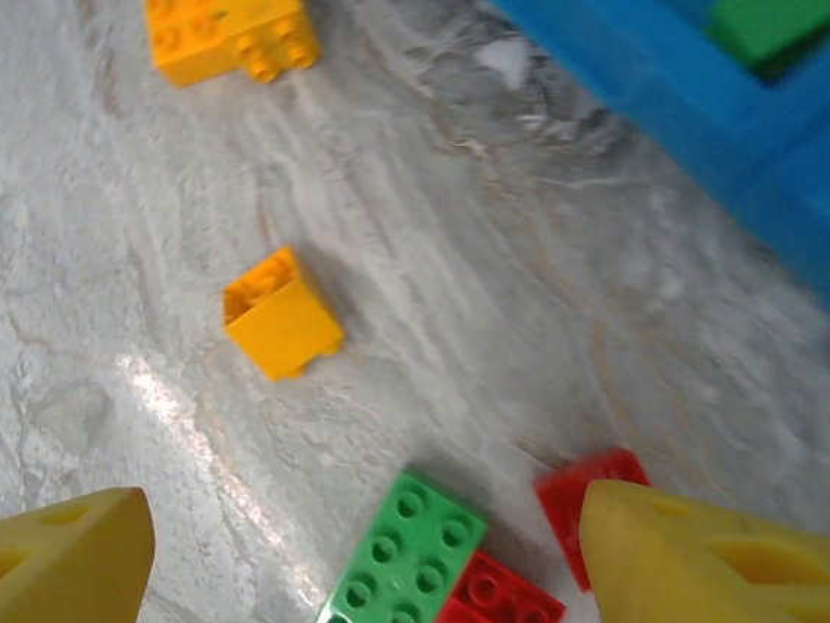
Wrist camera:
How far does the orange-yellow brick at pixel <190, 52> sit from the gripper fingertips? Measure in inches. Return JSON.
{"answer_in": 7.7}

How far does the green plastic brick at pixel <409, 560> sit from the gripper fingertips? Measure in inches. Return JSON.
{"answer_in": 3.9}

